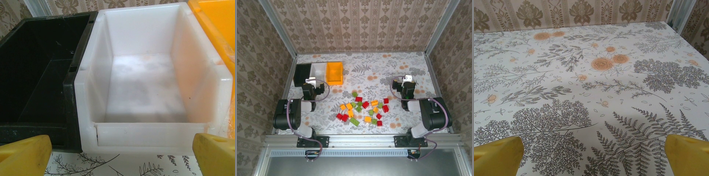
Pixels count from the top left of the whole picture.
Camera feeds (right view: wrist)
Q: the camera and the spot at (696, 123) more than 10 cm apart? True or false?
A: True
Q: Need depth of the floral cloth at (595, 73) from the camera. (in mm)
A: About 260 mm
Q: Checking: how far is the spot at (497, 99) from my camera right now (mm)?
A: About 220 mm
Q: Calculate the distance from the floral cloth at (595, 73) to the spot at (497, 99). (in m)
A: About 0.163 m
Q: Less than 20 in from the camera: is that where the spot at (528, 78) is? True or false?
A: True
